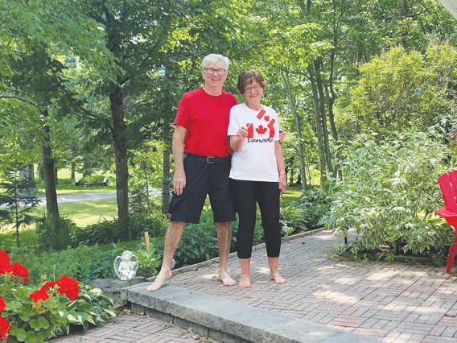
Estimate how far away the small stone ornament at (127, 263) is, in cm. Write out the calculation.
Edge pixels: (125, 250), (125, 281)
True size ≈ 25.1 cm
Apparent size = 281 - 250 = 31 px
Focal length ≈ 480 px
Distance = focal length * true size / apparent size = 480 * 25.1 / 31 = 388.6 cm
